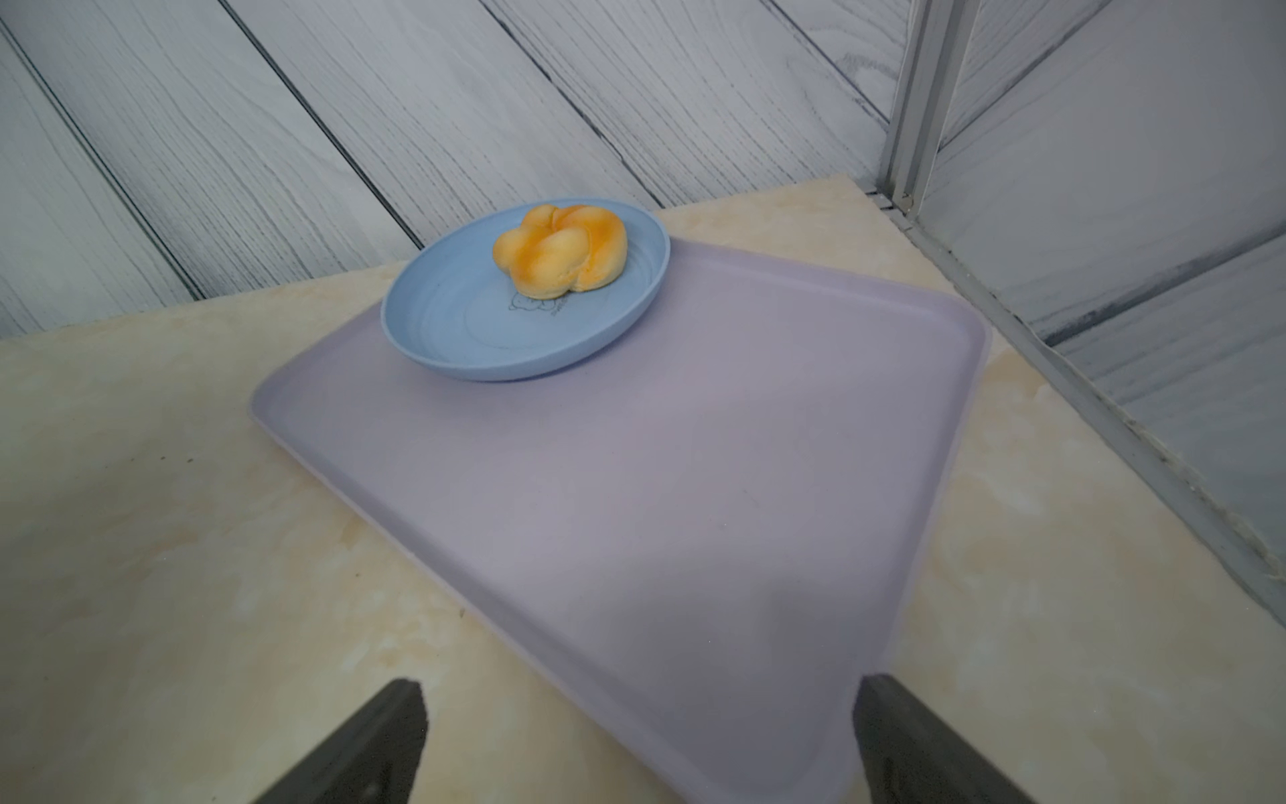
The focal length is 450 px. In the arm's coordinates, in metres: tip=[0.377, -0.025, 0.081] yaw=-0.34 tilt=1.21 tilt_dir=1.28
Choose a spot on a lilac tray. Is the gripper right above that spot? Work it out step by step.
Lilac tray: at (695, 521)
Spot straight below the gripper: (665, 742)
Gap right in the picture ≈ 0.016 m
Gap up in the picture ≈ 0.072 m
Picture right, in the arm's axes = (cos(yaw), sin(yaw)) = (cos(-0.34), sin(-0.34)) = (0.943, -0.333)
Picture up, in the arm's axes = (-sin(yaw), cos(yaw)) = (0.333, 0.943)
Move = gap right × picture right + gap up × picture up = 0.016 × (0.943, -0.333) + 0.072 × (0.333, 0.943) = (0.039, 0.063) m
New position = tip + move = (0.377, -0.025) + (0.039, 0.063) = (0.416, 0.038) m
Distance to move = √(0.039² + 0.063²) = 0.074 m
Lined up (within 0.02 m)? 0.074 ≥ 0.02, so no
